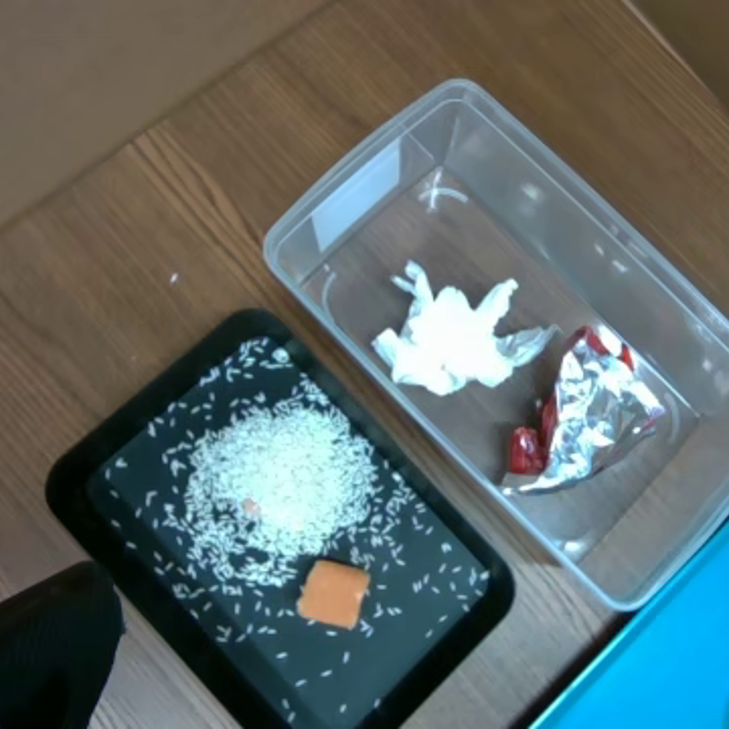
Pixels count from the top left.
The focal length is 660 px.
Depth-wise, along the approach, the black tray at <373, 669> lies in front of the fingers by 9.4 inches.
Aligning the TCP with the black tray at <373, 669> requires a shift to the left.
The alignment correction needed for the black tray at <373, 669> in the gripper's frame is 1.5 inches to the left and 12.2 inches down.
